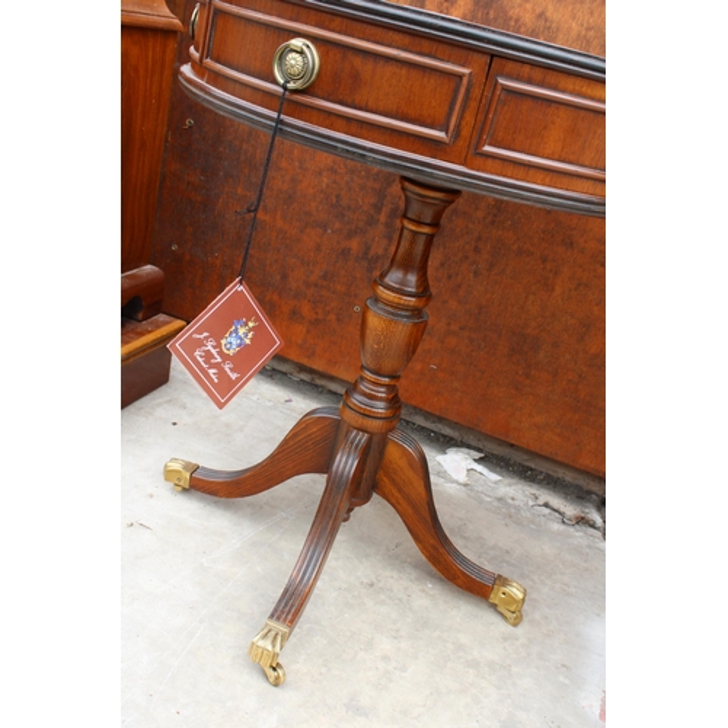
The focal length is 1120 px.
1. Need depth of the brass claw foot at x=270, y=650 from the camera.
1020 mm
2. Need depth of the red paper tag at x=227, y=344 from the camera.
1054 mm
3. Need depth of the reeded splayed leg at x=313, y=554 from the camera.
1102 mm
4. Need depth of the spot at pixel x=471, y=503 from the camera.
1400 mm
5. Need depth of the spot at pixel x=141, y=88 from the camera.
1288 mm
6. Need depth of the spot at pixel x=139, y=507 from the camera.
1209 mm
